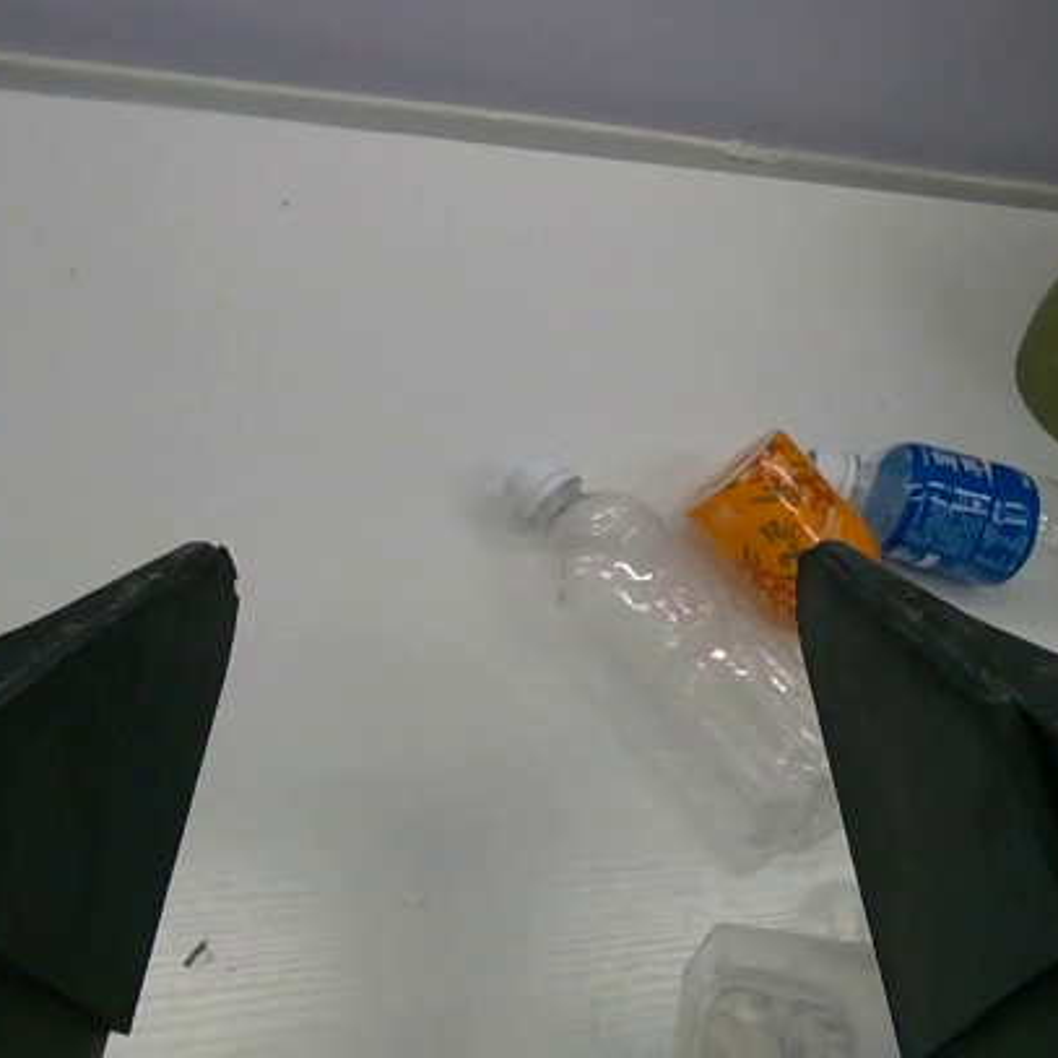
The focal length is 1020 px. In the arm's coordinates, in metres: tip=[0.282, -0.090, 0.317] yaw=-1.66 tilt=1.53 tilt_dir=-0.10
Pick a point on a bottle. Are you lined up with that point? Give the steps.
Bottle: pixel (713, 674)
Where the gripper would land if lowered straight down: (368, 956)
Offset right in the picture ≈ 0.132 m
Offset up in the picture ≈ 0.107 m
Picture right, in the arm's axes = (cos(yaw), sin(yaw)) = (cos(-1.66), sin(-1.66)) = (-0.089, -0.996)
Picture up, in the arm's axes = (-sin(yaw), cos(yaw)) = (0.996, -0.089)
Move = offset right × picture right + offset up × picture up = 0.132 × (-0.089, -0.996) + 0.107 × (0.996, -0.089) = (0.095, -0.141) m
Target = tip + move = (0.282, -0.090) + (0.095, -0.141) = (0.377, -0.231) m
Length of the move = √(0.095² + (-0.141)²) = 0.170 m
Lined up (within 0.02 m)? 0.170 ≥ 0.02, so no
